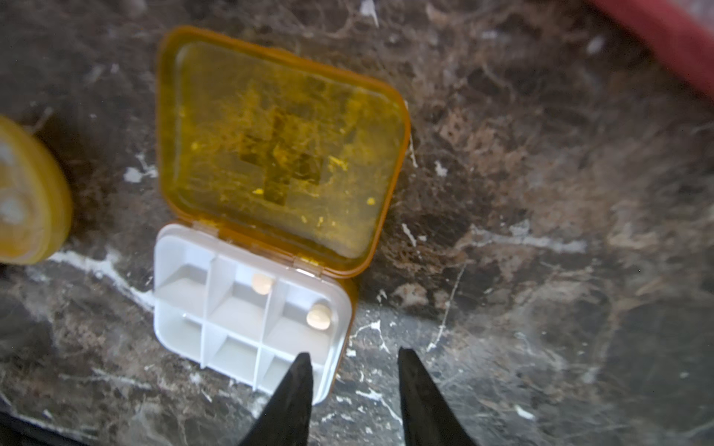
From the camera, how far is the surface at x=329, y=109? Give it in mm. 98
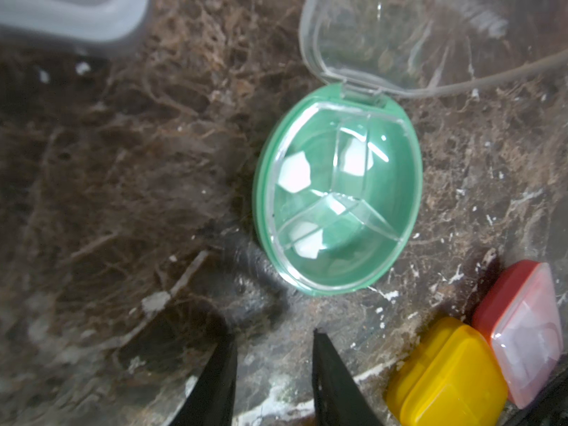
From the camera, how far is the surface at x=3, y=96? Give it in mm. 57
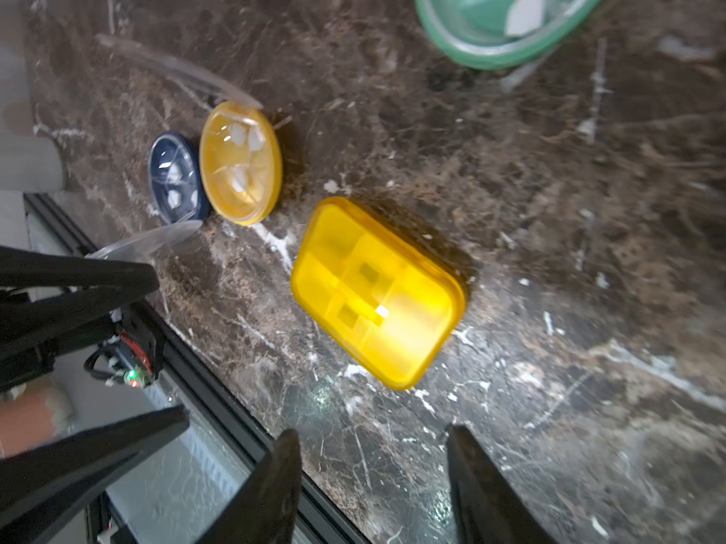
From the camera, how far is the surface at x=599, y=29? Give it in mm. 110
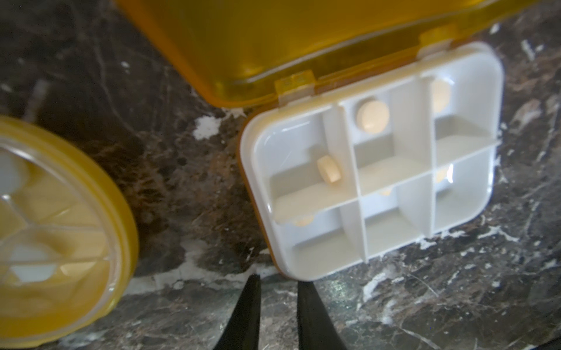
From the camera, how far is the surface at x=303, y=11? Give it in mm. 66
